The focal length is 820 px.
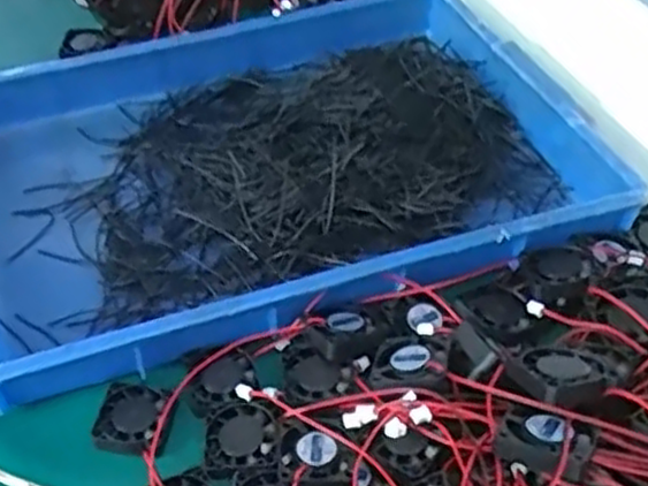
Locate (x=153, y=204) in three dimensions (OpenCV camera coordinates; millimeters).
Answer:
(-119, -27, 567)

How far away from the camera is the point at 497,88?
2.129 feet

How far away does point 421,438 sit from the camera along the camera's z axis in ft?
1.338

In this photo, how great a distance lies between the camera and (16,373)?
42.4cm

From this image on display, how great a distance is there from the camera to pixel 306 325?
0.481 m

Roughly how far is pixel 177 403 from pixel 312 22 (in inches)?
14.81

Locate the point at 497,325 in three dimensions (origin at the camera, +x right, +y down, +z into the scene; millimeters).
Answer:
(101, 48, 487)

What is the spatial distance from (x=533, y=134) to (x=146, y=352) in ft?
1.135

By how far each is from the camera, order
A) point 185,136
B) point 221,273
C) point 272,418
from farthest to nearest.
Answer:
point 185,136 → point 221,273 → point 272,418

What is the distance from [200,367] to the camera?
18.46 inches

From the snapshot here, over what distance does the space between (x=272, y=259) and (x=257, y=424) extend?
0.125 meters

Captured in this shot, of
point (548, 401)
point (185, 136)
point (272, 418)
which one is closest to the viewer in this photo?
point (548, 401)

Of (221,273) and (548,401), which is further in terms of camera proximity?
(221,273)

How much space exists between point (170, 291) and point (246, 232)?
0.221 feet

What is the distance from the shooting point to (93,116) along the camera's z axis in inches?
25.73

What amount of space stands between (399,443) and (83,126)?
38.3 centimetres

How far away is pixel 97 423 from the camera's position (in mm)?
439

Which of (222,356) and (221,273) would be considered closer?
(222,356)

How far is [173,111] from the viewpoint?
0.651 m

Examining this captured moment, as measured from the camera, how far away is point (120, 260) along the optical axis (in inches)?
20.76

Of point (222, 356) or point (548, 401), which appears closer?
point (548, 401)

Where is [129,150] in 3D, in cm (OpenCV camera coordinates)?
(-14.7, -7.0, 61.5)

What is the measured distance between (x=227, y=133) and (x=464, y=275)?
210mm
